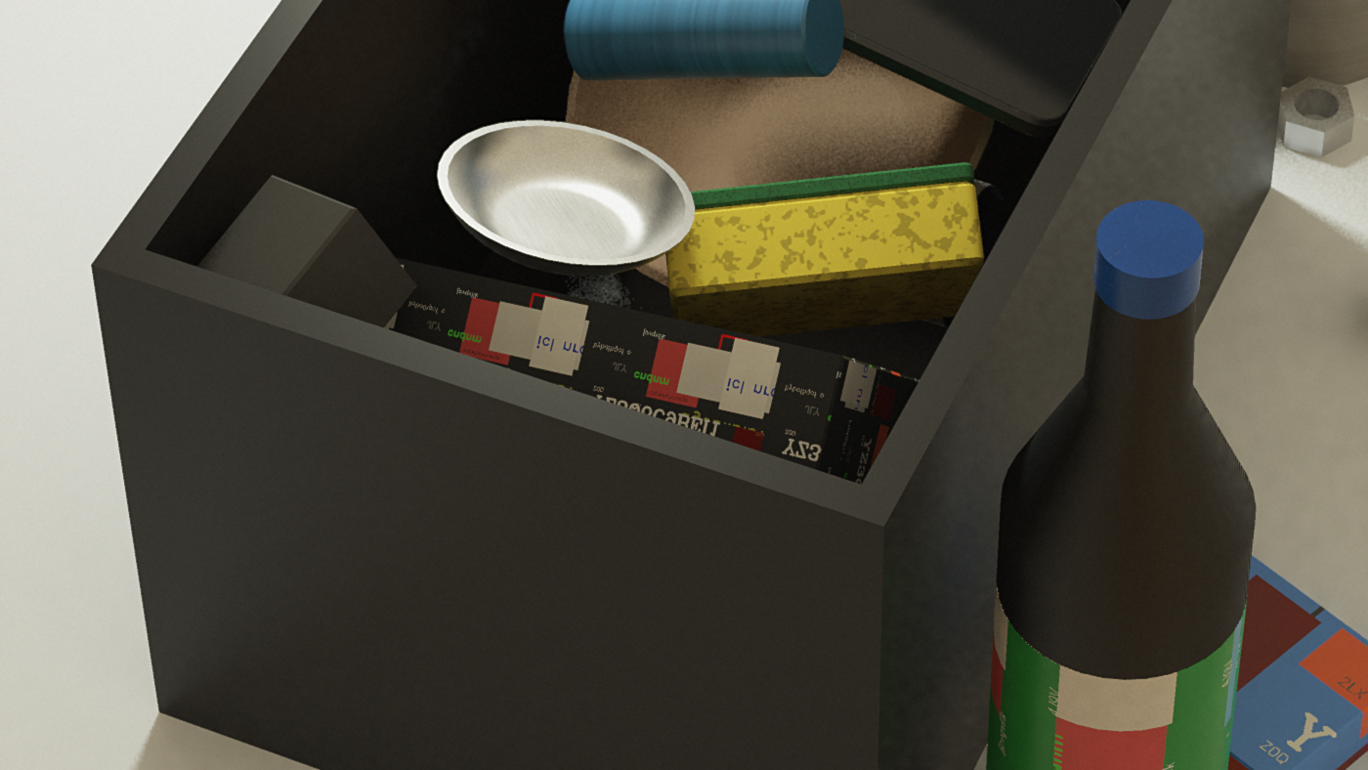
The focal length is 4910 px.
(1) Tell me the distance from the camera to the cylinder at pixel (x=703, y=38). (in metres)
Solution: ~1.62m.
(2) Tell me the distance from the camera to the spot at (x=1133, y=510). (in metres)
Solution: ~1.42m.
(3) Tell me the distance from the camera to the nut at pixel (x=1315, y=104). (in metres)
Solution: ~1.83m.
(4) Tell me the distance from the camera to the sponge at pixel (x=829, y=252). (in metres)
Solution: ~1.58m.
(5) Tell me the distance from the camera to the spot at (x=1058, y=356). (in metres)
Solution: ~1.56m.
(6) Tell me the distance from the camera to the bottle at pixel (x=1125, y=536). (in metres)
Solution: ~1.43m.
